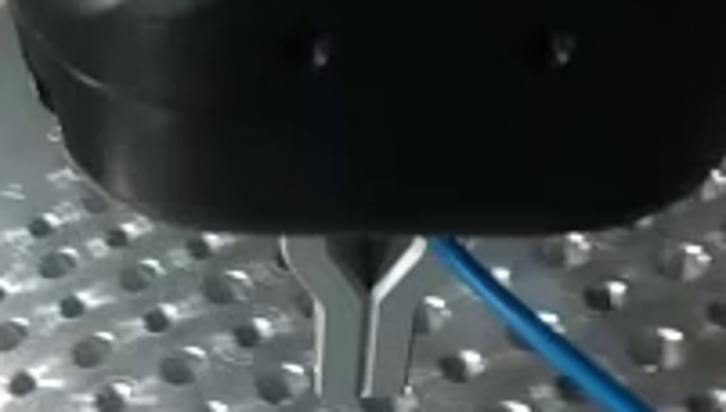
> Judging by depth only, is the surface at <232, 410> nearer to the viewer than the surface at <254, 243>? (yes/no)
Yes
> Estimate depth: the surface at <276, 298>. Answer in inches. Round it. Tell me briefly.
The depth of the surface at <276, 298> is 8 in.
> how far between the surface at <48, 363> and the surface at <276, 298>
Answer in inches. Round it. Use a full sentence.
The segment joining the surface at <48, 363> and the surface at <276, 298> has a length of 2 in.
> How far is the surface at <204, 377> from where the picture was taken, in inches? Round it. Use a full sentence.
In this image, the depth of the surface at <204, 377> is roughly 8 in.
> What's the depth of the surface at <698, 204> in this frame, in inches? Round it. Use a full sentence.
The surface at <698, 204> has a depth from the camera of 8 in.
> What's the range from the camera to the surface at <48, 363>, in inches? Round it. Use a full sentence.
From where the picture was taken, the surface at <48, 363> is about 8 in away.
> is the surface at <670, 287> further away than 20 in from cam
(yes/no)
No
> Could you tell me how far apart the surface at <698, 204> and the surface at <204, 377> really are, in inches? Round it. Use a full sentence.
Between the surface at <698, 204> and the surface at <204, 377>, the distance is 4 in.
